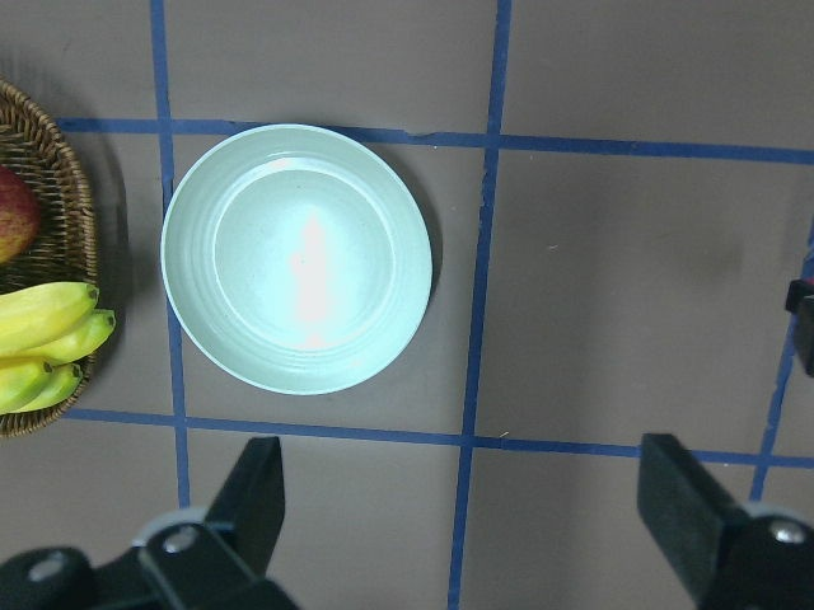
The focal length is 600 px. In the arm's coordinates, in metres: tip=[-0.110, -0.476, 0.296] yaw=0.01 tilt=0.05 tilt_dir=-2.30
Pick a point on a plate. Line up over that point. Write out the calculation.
Plate: pixel (298, 261)
Where the gripper would land: (453, 260)
Error right in the image ≈ -0.116 m
Error up in the image ≈ 0.002 m
Image right, in the arm's axes = (cos(yaw), sin(yaw)) = (cos(0.01), sin(0.01)) = (1.000, 0.010)
Image up, in the arm's axes = (-sin(yaw), cos(yaw)) = (-0.010, 1.000)
Move = error right × image right + error up × image up = -0.116 × (1.000, 0.010) + 0.002 × (-0.010, 1.000) = (-0.116, 0.001) m
New position = tip + move = (-0.110, -0.476) + (-0.116, 0.001) = (-0.226, -0.475) m
Length of the move = √((-0.116)² + 0.001²) = 0.116 m
Lined up already (within 0.02 m)? 0.116 ≥ 0.02, so no
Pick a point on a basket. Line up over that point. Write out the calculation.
Basket: pixel (34, 151)
Where the gripper would land: (453, 260)
Error right in the image ≈ -0.305 m
Error up in the image ≈ 0.084 m
Image right, in the arm's axes = (cos(yaw), sin(yaw)) = (cos(0.01), sin(0.01)) = (1.000, 0.010)
Image up, in the arm's axes = (-sin(yaw), cos(yaw)) = (-0.010, 1.000)
Move = error right × image right + error up × image up = -0.305 × (1.000, 0.010) + 0.084 × (-0.010, 1.000) = (-0.306, 0.081) m
New position = tip + move = (-0.110, -0.476) + (-0.306, 0.081) = (-0.416, -0.395) m
Length of the move = √((-0.306)² + 0.081²) = 0.317 m
Lined up already (within 0.02 m)? 0.317 ≥ 0.02, so no
